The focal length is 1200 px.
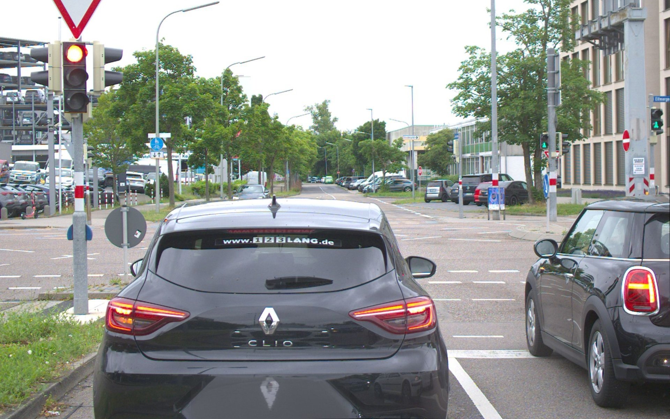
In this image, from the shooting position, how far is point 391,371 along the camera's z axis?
5.38m

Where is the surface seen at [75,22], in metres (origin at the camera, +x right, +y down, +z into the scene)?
(-2.94, -2.08, 13.71)

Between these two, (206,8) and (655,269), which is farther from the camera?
(206,8)

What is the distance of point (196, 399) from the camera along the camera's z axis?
5359 mm

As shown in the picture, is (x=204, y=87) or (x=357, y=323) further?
(x=204, y=87)

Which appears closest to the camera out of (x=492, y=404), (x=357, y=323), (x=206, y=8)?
(x=357, y=323)

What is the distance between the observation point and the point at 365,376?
5405mm

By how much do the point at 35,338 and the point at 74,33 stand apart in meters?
6.24

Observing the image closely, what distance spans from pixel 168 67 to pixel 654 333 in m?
46.7

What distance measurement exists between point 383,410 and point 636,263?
116 inches

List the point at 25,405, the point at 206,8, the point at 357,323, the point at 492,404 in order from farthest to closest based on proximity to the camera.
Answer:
the point at 206,8 > the point at 492,404 > the point at 25,405 > the point at 357,323

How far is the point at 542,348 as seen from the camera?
10315 mm

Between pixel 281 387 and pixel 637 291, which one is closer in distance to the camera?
pixel 281 387

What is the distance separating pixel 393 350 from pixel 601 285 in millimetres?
2769

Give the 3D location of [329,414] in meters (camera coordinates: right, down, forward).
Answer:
(-0.01, 0.93, 5.32)

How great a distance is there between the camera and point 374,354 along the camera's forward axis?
532 centimetres

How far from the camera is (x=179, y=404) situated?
5345 millimetres

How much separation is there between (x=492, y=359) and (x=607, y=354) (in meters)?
2.57

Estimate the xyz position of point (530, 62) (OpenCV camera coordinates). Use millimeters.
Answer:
(9324, -6692, 56393)

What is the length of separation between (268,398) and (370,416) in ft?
1.53

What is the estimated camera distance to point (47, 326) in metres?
10.9

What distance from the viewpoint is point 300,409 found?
5339 millimetres

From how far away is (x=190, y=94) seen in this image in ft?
179
